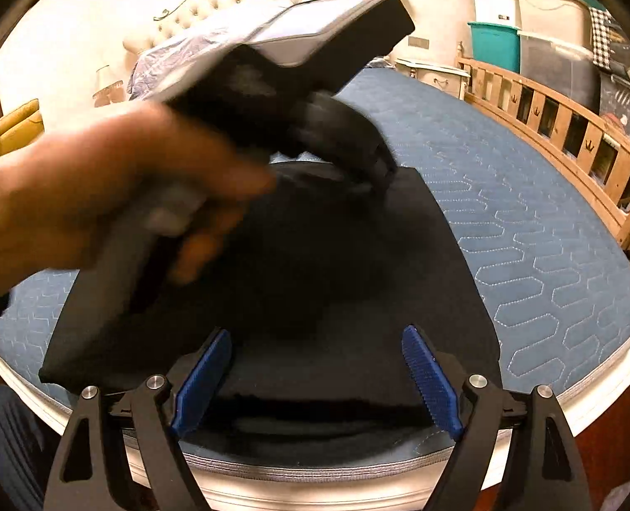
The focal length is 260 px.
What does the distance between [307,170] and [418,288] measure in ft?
0.486

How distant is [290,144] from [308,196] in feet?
0.340

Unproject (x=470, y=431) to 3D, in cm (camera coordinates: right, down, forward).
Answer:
(4.0, 4.5, 4.6)

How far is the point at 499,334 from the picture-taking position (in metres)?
0.130

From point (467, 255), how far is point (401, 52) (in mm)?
2070

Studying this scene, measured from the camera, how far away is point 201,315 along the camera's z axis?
0.128 meters

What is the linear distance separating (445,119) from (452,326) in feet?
1.541

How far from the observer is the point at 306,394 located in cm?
10.0

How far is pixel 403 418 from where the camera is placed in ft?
0.320

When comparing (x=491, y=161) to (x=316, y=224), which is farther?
(x=491, y=161)

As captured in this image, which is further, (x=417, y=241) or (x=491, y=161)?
(x=491, y=161)

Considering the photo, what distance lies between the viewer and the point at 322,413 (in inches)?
3.84

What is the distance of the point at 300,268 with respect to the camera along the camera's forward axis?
14.8 centimetres

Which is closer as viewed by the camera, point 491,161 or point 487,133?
point 491,161

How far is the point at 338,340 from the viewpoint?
0.383 feet

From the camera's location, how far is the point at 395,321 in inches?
4.80

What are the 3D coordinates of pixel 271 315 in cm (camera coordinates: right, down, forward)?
(-2.2, 3.0, 12.8)

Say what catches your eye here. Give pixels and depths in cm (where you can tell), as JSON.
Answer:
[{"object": "pants", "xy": [316, 279], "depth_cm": 14.2}, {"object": "bed", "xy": [545, 221]}]
